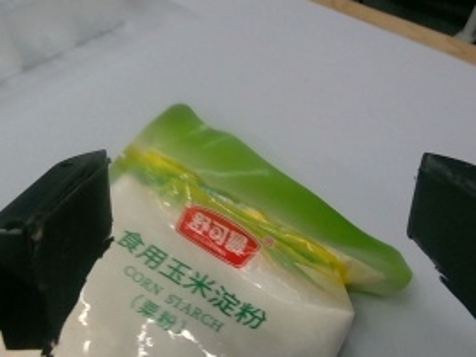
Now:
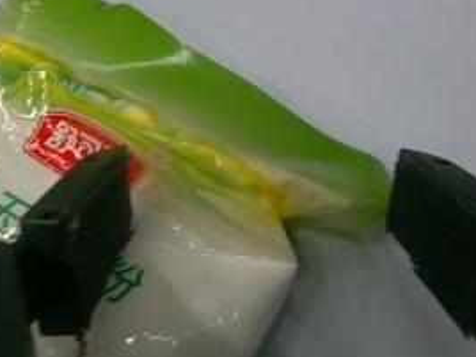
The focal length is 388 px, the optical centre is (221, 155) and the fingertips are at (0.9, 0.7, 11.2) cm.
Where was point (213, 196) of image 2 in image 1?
[305, 267]
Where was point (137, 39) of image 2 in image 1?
[236, 156]
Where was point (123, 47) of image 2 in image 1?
[227, 160]
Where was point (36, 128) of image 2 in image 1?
[182, 216]
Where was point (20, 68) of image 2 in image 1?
[167, 175]
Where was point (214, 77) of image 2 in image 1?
[289, 187]
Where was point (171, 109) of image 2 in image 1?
[271, 209]
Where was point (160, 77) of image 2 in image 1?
[257, 185]
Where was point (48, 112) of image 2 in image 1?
[189, 206]
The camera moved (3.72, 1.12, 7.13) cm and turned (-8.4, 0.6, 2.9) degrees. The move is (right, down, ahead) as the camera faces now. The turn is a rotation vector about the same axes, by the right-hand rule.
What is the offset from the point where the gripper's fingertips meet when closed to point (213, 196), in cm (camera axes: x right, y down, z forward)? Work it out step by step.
Same point in image 1: (305, 267)
Lens distortion: small
Without the rotation = (305, 267) rotated by (8.4, -0.6, -2.9) degrees = (302, 203)
Shift in x = 302 − 213 = 89 px
Pixels from centre = 302 − 221 = 81 px
Depth = (focal length × move right − pixels from centre × move ahead) / shift = (388 × 3.72 − 81 × 7.13) / 89 = (1443.36 − 577.53) / 89 = 865.83 / 89 = 9.7 cm
Right of the camera = (x − centre x) × depth / focal length = (213 − 221) × 9.7 / 388 = -0.2 cm
Down from the camera = (y − centre y) × depth / focal length = (196 − 155) × 9.7 / 388 = 1.0 cm
From the fingertips = (right, down, depth) − fingertips = (-0.2, 1.0, 9.7) − (0.9, 0.7, 11.2) = (-1.1, 0.3, -1.5) cm
Would closing now pinch that exact spot? yes
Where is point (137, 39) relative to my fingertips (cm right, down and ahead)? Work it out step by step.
Same point in image 1: (236, 156)
Lens distortion: small
Without the rotation = (236, 156) rotated by (8.4, -0.6, -2.9) degrees = (231, 98)
Shift in x = 231 − 137 = 94 px
Pixels from centre = 231 − 221 = 10 px
Depth = (focal length × move right − pixels from centre × move ahead) / shift = (388 × 3.72 − 10 × 7.13) / 94 = (1443.36 − 71.3) / 94 = 1372.06 / 94 = 14.6 cm
Right of the camera = (x − centre x) × depth / focal length = (137 − 221) × 14.6 / 388 = -3.2 cm
Down from the camera = (y − centre y) × depth / focal length = (39 − 155) × 14.6 / 388 = -4.4 cm
From the fingertips = (right, down, depth) − fingertips = (-3.2, -4.4, 14.6) − (0.9, 0.7, 11.2) = (-4.1, -5.1, 3.4) cm
Would closing now pinch that exact spot? no
